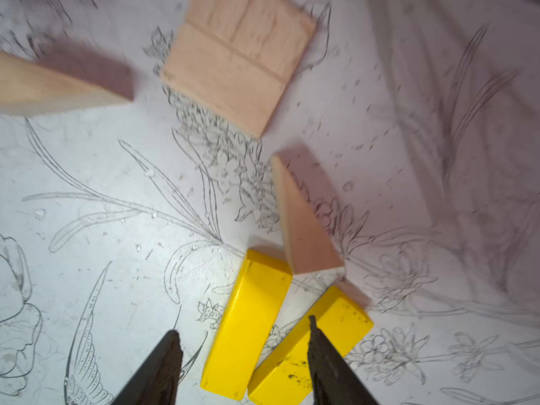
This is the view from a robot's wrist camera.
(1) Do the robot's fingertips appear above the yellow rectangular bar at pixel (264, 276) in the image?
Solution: no
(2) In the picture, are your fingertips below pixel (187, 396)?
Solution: no
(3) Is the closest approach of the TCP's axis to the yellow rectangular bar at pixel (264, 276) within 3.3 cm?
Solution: yes
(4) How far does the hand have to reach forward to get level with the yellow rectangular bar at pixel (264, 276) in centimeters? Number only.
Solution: 4.8
